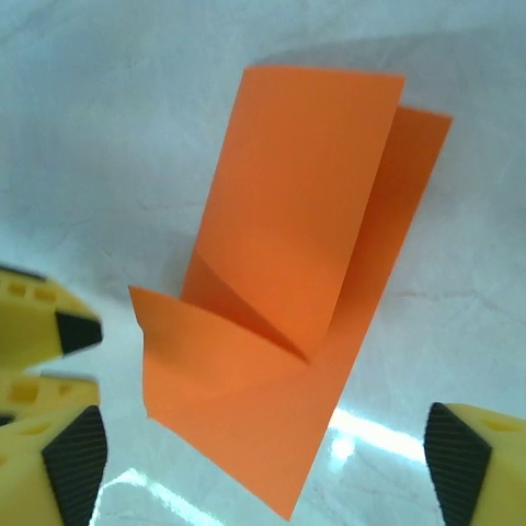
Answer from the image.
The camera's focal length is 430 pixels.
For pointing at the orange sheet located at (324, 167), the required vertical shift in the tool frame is up.
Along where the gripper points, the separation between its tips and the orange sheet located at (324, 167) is 9.4 centimetres.
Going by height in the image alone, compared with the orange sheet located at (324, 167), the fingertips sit lower.
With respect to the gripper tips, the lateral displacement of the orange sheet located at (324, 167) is 2.3 centimetres to the right.
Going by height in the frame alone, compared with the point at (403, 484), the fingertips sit higher.
